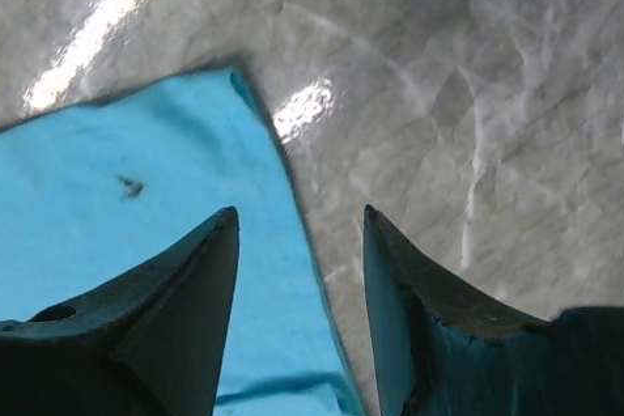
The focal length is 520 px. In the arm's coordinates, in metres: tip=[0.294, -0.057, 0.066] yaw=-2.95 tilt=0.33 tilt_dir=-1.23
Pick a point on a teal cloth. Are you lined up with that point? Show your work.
Teal cloth: pixel (11, 221)
Going straight down, the gripper lands at: (312, 128)
Error right in the image ~ -0.135 m
Error up in the image ~ -0.048 m
Image right, in the arm's axes = (cos(yaw), sin(yaw)) = (cos(-2.95), sin(-2.95)) = (-0.982, -0.190)
Image up, in the arm's axes = (-sin(yaw), cos(yaw)) = (0.190, -0.982)
Move = error right * image right + error up * image up = -0.135 * (-0.982, -0.190) + (-0.048) * (0.190, -0.982) = (0.123, 0.073) m
Target = tip + move = (0.294, -0.057) + (0.123, 0.073) = (0.417, 0.016) m
Length of the move = sqrt(0.123**2 + 0.073**2) = 0.143 m
Lined up (within 0.02 m)? 0.143 >= 0.02, so no
